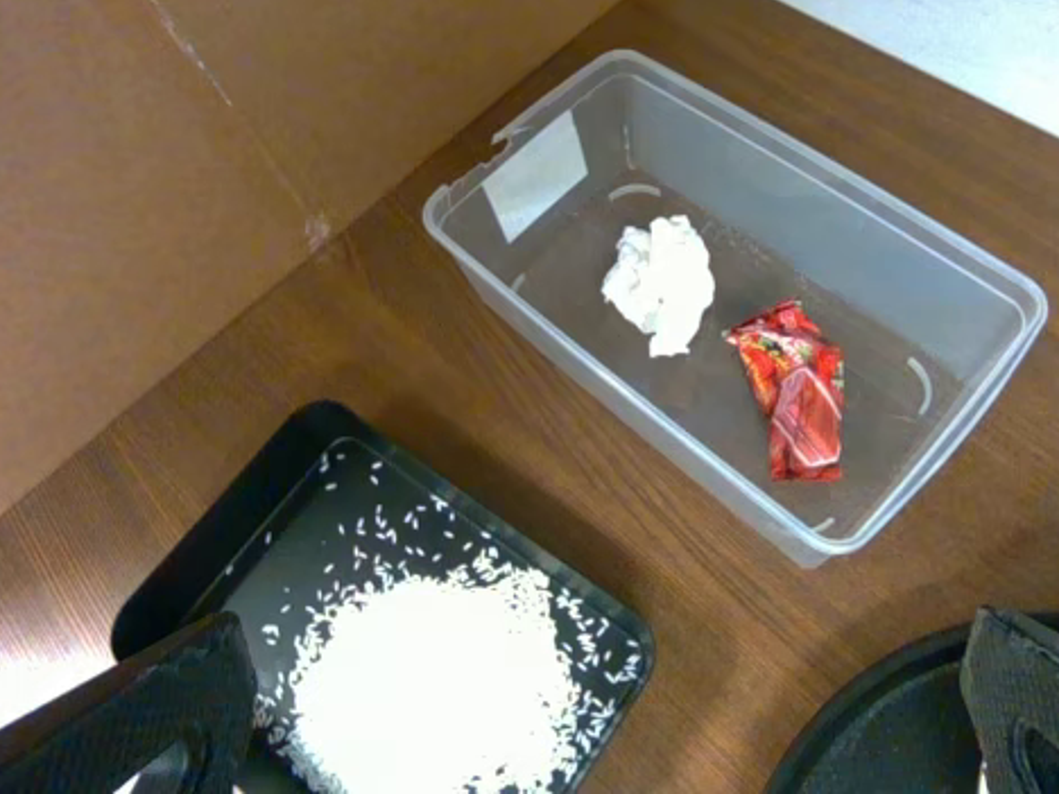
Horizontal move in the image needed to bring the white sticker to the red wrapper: right.
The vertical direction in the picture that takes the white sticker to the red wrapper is down.
